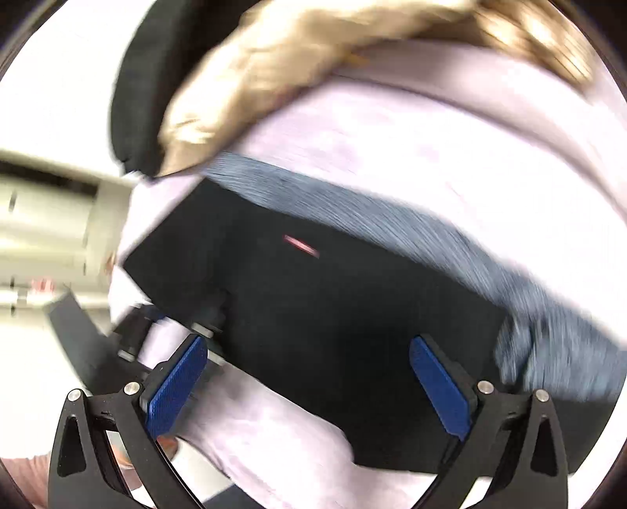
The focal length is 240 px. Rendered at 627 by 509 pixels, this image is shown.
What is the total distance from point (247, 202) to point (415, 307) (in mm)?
189

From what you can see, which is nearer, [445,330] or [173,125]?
[445,330]

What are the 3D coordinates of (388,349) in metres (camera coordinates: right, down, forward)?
(0.061, 0.066, 0.175)

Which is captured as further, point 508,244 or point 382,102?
point 382,102

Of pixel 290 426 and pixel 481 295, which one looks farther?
pixel 290 426

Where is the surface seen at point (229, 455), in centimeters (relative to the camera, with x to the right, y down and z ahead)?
(-11.5, 26.6, 24.4)

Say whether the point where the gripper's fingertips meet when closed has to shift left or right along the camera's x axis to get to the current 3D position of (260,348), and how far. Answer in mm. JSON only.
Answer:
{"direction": "left", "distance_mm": 49}

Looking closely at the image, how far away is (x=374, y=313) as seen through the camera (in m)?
0.181

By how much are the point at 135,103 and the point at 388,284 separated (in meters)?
0.382

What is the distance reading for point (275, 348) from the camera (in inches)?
8.28

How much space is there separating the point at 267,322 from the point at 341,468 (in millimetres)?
182

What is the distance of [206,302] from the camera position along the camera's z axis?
20.7 cm

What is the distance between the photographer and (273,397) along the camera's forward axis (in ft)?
0.756

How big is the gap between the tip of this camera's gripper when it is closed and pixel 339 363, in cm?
8.1

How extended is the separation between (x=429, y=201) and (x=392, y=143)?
6.7 cm

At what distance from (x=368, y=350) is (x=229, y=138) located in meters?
0.296

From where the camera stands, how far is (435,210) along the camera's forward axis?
0.180 metres

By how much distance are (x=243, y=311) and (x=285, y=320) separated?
44 mm

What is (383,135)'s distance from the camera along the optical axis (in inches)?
7.85

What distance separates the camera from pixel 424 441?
0.152 metres

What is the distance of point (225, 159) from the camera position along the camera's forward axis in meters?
0.249

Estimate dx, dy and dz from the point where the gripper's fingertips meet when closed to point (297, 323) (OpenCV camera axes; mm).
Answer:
(-13, 14, 79)

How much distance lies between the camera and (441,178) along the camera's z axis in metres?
0.179

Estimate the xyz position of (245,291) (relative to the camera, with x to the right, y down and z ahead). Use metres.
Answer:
(-0.063, 0.024, 0.224)

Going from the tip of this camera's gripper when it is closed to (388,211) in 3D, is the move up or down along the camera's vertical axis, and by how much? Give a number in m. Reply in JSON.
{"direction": "up", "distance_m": 0.079}
